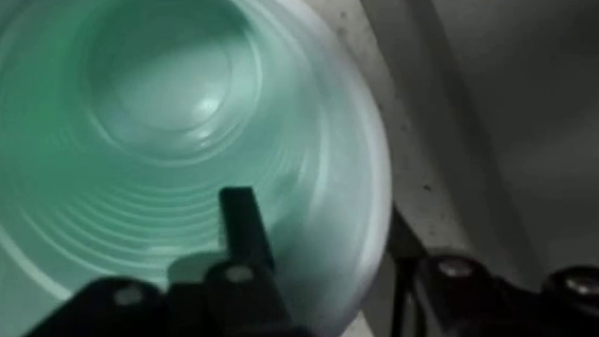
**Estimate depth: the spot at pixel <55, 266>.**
6.9 inches.

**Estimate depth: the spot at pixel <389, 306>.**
5.8 inches.

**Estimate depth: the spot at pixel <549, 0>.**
9.6 inches.

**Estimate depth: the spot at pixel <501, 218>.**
10.3 inches.

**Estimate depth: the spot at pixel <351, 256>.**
5.9 inches.

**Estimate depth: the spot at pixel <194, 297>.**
5.1 inches.

